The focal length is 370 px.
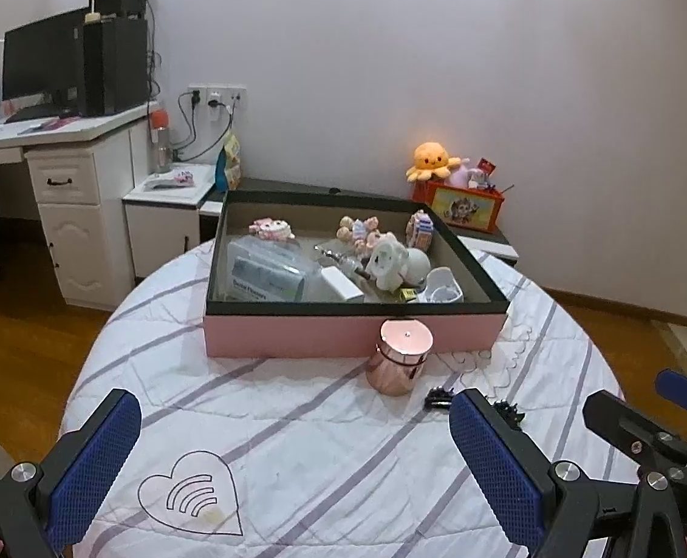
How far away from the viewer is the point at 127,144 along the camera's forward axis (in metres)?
1.112

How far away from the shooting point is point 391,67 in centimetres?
127.5

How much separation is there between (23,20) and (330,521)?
2.194m

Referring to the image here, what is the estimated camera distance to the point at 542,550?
0.154 ft

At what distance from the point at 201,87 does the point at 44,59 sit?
747 millimetres

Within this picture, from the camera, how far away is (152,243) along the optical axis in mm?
1253

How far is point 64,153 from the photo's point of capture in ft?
2.902

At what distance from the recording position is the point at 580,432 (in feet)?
0.916

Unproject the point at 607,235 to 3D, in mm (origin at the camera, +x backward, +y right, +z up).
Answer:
(-1648, 1443, 231)

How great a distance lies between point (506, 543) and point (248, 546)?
0.564 feet

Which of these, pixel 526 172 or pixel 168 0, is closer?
pixel 168 0

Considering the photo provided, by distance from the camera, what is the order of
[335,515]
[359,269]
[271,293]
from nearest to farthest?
[335,515], [271,293], [359,269]

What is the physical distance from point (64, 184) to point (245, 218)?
93.0 cm

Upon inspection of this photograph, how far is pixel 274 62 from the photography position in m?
1.254

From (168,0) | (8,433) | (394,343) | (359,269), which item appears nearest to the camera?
(394,343)

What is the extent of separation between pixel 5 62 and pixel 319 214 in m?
1.765

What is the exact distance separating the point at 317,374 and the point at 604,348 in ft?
6.325

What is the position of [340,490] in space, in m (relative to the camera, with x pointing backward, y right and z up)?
(-0.218, 0.002, -0.138)

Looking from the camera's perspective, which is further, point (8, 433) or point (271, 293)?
point (8, 433)

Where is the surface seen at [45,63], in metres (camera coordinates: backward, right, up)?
(-0.993, -1.198, 0.929)

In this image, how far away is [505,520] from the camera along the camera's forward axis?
71 mm

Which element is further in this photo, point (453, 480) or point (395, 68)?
point (395, 68)

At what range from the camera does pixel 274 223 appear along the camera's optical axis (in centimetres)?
45.0
